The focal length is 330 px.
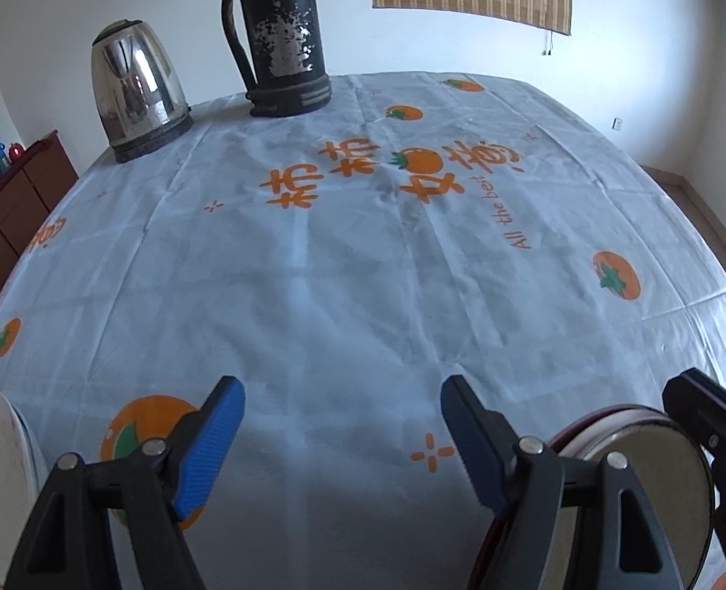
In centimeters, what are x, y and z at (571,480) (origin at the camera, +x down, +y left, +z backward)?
(5.0, -5.8, -6.5)

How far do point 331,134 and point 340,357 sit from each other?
0.30 meters

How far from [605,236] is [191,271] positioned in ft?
1.21

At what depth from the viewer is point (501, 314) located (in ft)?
0.65

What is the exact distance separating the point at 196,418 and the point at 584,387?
8.00 inches

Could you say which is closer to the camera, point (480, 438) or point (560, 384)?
point (480, 438)

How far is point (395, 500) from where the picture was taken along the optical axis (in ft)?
0.44

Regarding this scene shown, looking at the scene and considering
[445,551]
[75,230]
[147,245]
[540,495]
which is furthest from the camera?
[75,230]

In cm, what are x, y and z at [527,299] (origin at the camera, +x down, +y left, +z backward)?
(0.3, -11.3, -20.4)

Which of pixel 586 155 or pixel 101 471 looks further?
pixel 586 155

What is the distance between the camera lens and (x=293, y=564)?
11.3 centimetres

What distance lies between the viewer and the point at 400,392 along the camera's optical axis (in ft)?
0.56

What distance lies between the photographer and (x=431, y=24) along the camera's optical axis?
4.017 feet

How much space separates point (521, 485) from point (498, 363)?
11.8 centimetres

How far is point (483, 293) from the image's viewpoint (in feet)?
0.68

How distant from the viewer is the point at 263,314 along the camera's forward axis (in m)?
0.20

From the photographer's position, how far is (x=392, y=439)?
15.3cm

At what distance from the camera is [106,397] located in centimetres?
16.4

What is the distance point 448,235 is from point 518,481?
201mm

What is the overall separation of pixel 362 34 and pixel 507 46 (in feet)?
2.67

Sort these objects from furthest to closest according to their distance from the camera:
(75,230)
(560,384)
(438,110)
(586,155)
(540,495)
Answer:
1. (438,110)
2. (586,155)
3. (75,230)
4. (560,384)
5. (540,495)

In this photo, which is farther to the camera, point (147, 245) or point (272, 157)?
point (272, 157)

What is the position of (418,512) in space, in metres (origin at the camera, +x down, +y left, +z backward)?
(0.103, -0.028, -0.129)
